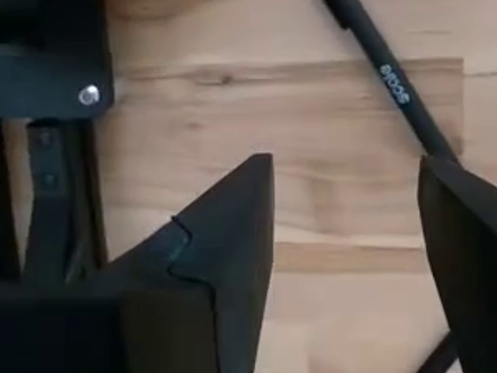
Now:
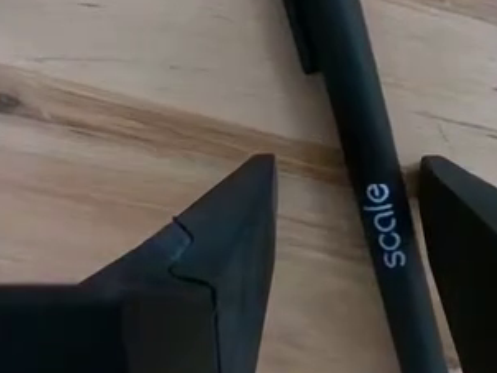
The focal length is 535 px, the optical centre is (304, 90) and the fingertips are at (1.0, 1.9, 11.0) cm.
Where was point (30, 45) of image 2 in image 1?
[231, 52]
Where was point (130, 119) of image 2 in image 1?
[280, 72]
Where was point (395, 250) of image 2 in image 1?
[402, 93]
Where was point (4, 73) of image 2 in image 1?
[223, 67]
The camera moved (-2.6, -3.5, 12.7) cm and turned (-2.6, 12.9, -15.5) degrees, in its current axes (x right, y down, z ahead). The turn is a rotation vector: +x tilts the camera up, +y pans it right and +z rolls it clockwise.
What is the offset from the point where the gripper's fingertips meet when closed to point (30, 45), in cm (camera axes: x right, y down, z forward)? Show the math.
Match in image 1: (231, 52)
Lens distortion: small
Without the rotation = (231, 52) rotated by (2.6, -12.9, 15.5) degrees = (120, -11)
Disparity in x = 120 - 30 = 90 px
Pixels from centre = 120 - 304 = -184 px
Depth = (focal length * move right - pixels from centre * move ahead) / disparity = (535 * (-2.6) - (-184) * 12.7) / 90 = (-1391 - (-2336.8)) / 90 = 945.8 / 90 = 10.5 cm
Right of the camera = (x - centre x) * depth / focal length = (30 - 304) * 10.5 / 535 = -5.4 cm
Down from the camera = (y - centre y) * depth / focal length = (45 - 90) * 10.5 / 535 = -0.9 cm
From the fingertips = (right, down, depth) - fingertips = (-5.4, -0.9, 10.5) - (1.0, 1.9, 11.0) = (-6.4, -2.8, -0.5) cm
Is that point where the fingertips would close? no
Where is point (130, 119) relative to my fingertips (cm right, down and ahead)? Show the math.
Match in image 1: (280, 72)
Lens distortion: small
Without the rotation = (280, 72) rotated by (2.6, -12.9, 15.5) degrees = (167, 24)
Disparity in y = 24 - 119 = -95 px
Pixels from centre = 24 - 90 = -66 px
Depth = (focal length * move down - pixels from centre * move ahead) / disparity = (535 * (-3.5) - (-66) * 12.7) / (-95) = (-1872.5 - (-838.2)) / (-95) = -1034.3 / (-95) = 10.9 cm
Right of the camera = (x - centre x) * depth / focal length = (130 - 304) * 10.9 / 535 = -3.5 cm
Down from the camera = (y - centre y) * depth / focal length = (119 - 90) * 10.9 / 535 = 0.6 cm
From the fingertips = (right, down, depth) - fingertips = (-3.5, 0.6, 10.9) - (1.0, 1.9, 11.0) = (-4.5, -1.3, -0.1) cm
Is that point where the fingertips would close? maybe
